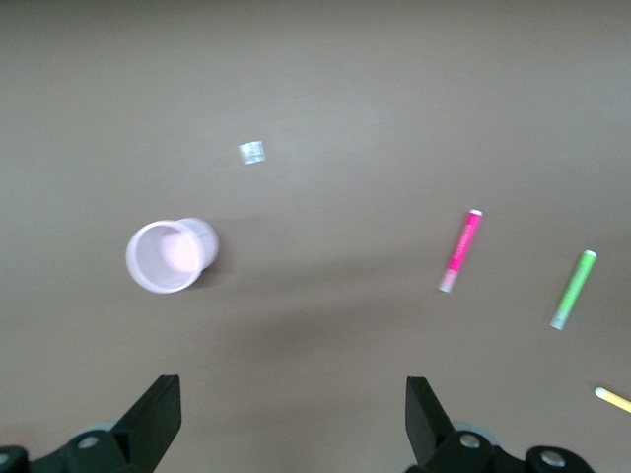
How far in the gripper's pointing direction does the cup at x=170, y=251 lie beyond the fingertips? The cup at x=170, y=251 is 397 millimetres ahead.
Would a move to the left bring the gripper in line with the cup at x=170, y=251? yes
